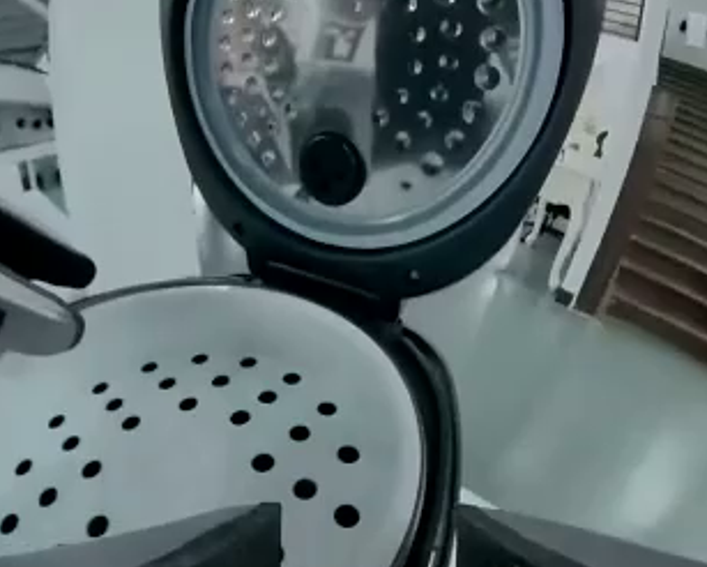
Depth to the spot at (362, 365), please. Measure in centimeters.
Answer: around 14.0 cm
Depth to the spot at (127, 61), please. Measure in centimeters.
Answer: around 57.3 cm
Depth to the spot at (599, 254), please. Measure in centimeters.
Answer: around 168.2 cm
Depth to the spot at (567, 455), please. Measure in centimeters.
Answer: around 105.6 cm
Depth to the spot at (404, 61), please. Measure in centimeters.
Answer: around 16.6 cm
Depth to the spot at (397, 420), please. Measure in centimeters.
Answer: around 12.0 cm
